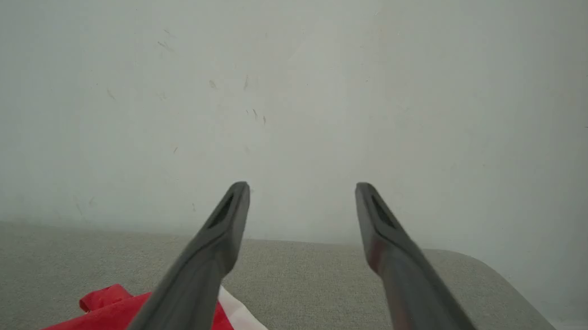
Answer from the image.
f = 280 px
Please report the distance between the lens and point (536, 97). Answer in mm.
451
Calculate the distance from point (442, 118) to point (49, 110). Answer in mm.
707
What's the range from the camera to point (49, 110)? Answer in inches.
20.0
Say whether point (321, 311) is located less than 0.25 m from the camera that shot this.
nope
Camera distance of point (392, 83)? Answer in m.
0.456
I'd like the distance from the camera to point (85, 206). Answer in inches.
22.5
